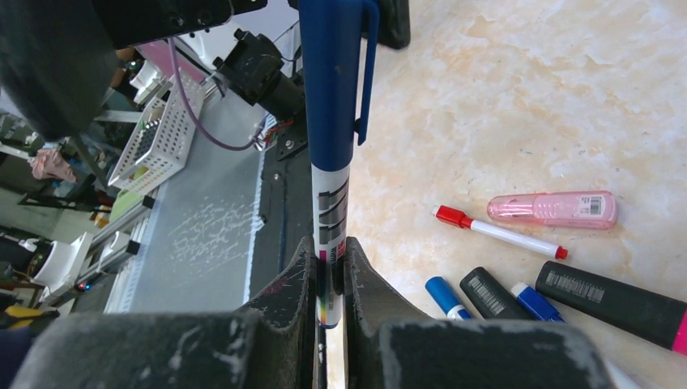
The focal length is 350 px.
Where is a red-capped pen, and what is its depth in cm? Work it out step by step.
Pixel: (497, 231)
Edge pixels: (434, 210), (566, 256)
Size in pixels = √((566 − 434)² + (256 − 210)²) = 140 px
Real size ≈ 10.7 cm
Depth = focal length × real size ÷ size in pixels = 350 × 10.7 ÷ 140 = 26.7 cm
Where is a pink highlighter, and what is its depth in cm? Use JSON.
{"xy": [551, 209], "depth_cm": 25.2}
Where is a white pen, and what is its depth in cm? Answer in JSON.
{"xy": [330, 212], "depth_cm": 10.1}
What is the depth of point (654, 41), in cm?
27.2
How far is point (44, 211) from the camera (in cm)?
387.2
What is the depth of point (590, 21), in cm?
31.5
